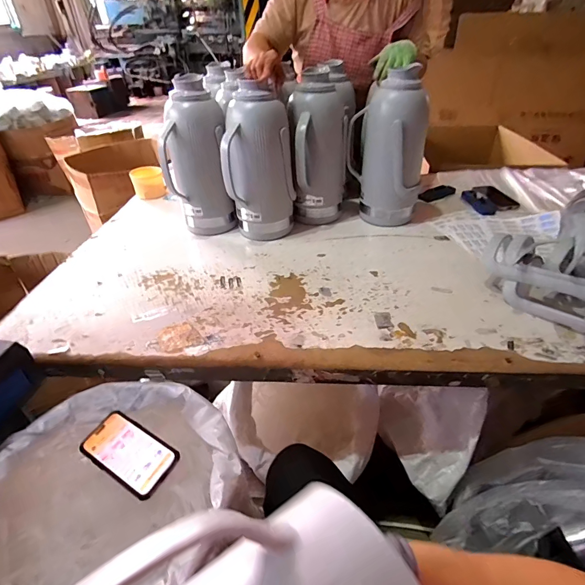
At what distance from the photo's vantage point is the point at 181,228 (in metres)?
1.045

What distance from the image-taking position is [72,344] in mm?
683

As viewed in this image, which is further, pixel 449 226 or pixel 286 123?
pixel 449 226

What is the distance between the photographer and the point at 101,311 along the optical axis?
30.36 inches

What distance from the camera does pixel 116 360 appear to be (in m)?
0.653

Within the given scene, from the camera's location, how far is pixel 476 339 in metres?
0.666

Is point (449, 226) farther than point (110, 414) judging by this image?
Yes

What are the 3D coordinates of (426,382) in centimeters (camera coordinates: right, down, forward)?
(23.7, 15.9, 63.4)

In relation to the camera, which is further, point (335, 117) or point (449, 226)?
point (449, 226)

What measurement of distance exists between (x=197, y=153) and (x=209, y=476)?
724 mm

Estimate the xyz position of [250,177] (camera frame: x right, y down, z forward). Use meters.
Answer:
(-0.105, -0.286, 0.897)

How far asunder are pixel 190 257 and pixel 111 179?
1.327 m

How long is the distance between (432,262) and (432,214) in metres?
0.270

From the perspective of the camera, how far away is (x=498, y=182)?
50.25 inches

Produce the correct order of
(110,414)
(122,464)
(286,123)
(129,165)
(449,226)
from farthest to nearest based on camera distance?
(129,165)
(449,226)
(286,123)
(110,414)
(122,464)

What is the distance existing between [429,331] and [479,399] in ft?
0.611

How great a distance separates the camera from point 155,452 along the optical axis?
0.599m

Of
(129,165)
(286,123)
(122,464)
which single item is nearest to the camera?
(122,464)

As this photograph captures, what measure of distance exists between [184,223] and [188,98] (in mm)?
330

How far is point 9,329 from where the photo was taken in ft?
2.345

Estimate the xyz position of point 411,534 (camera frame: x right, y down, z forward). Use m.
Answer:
(0.298, 0.605, 0.901)

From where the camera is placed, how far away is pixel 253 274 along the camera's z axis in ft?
2.863

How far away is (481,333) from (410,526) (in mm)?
564
